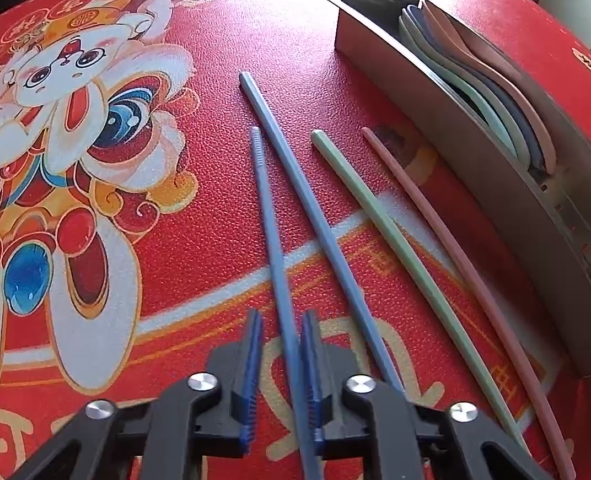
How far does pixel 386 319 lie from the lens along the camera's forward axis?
0.442ft

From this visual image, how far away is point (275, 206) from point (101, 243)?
0.09 m

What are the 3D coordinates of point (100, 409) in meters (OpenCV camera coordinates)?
(-0.045, 0.040, 0.063)

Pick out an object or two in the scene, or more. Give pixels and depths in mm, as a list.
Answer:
- thin blue plastic chopstick [269, 217]: 150 mm

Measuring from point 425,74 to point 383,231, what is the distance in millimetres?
85

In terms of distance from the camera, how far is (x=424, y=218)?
0.16 meters

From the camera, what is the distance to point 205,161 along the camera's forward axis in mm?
165

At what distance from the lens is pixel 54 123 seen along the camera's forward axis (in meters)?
0.18

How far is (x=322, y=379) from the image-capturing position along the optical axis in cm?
8.4

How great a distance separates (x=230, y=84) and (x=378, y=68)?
0.09 m

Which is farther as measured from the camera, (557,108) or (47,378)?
(557,108)

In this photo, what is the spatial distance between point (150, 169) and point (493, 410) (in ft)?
0.66

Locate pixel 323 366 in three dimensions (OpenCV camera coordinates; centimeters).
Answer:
(0.8, 3.5, 9.0)

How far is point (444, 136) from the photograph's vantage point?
0.17m

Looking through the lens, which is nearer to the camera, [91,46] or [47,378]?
[47,378]

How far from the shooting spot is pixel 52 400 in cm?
10.6

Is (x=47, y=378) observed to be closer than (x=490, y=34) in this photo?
Yes

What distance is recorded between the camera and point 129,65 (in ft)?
0.67
